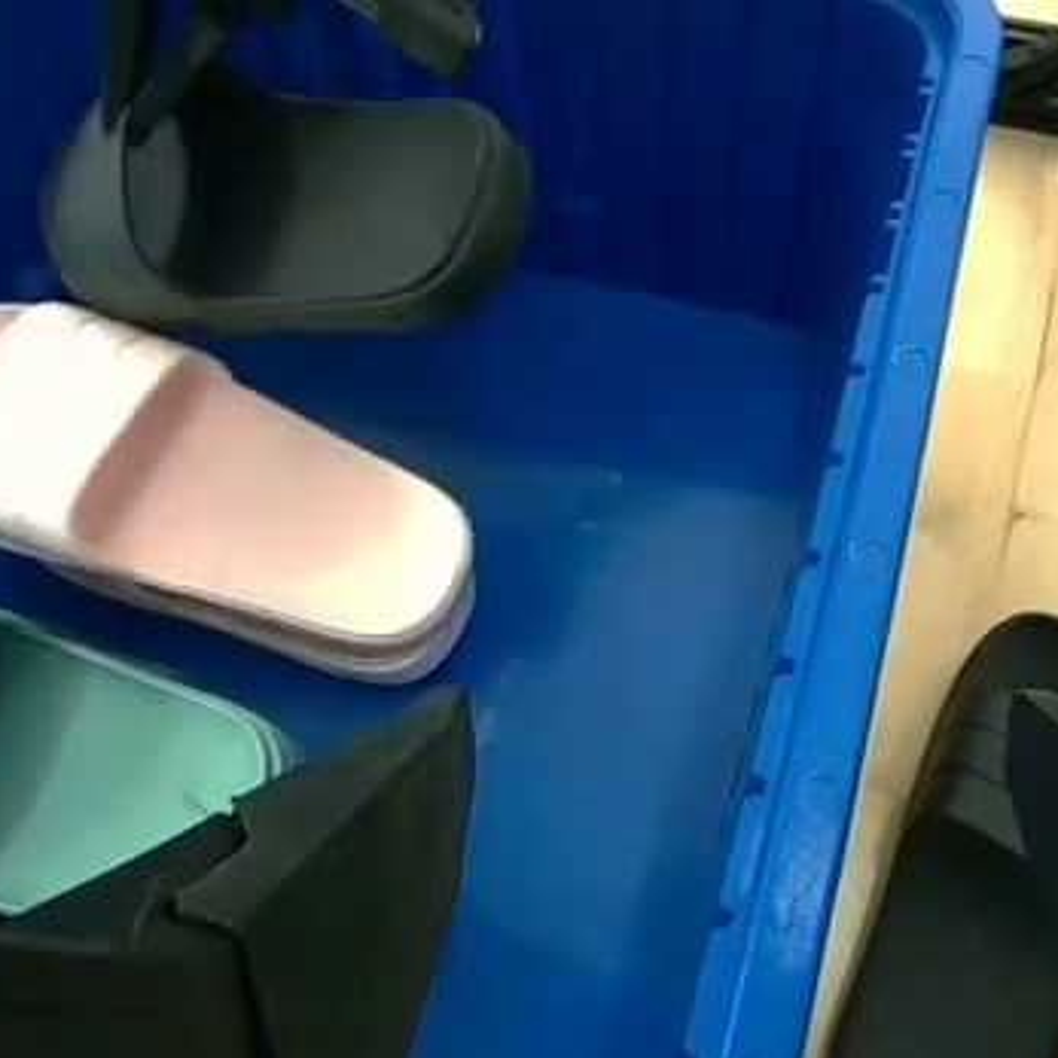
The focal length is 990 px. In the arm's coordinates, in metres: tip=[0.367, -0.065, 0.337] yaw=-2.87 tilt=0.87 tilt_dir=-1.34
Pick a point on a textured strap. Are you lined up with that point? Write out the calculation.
Textured strap: at (59, 385)
Spot straight below the gripper: (647, 1009)
Gap right in the picture ≈ -0.229 m
Gap up in the picture ≈ 0.205 m
Picture right, in the arm's axes = (cos(yaw), sin(yaw)) = (cos(-2.87), sin(-2.87)) = (-0.963, -0.268)
Picture up, in the arm's axes = (-sin(yaw), cos(yaw)) = (0.268, -0.963)
Move = gap right · picture right + gap up · picture up = -0.229 · (-0.963, -0.268) + 0.205 · (0.268, -0.963) = (0.275, -0.136) m
Goal = tip + move = (0.367, -0.065) + (0.275, -0.136) = (0.642, -0.201) m
Distance to move = √(0.275² + (-0.136)²) = 0.307 m
Lined up (within 0.02 m)? 0.307 ≥ 0.02, so no
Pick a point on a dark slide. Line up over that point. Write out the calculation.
Dark slide: at (968, 995)
Spot straight below the gripper: (647, 1009)
Gap right in the picture ≈ 0.119 m
Gap up in the picture ≈ 0.002 m
Picture right, in the arm's axes = (cos(yaw), sin(yaw)) = (cos(-2.87), sin(-2.87)) = (-0.963, -0.268)
Picture up, in the arm's axes = (-sin(yaw), cos(yaw)) = (0.268, -0.963)
Move = gap right · picture right + gap up · picture up = 0.119 · (-0.963, -0.268) + 0.002 · (0.268, -0.963) = (-0.114, -0.034) m
Goal = tip + move = (0.367, -0.065) + (-0.114, -0.034) = (0.253, -0.099) m
Distance to move = √((-0.114)² + (-0.034)²) = 0.119 m
Lined up already (within 0.02 m)? 0.119 ≥ 0.02, so no
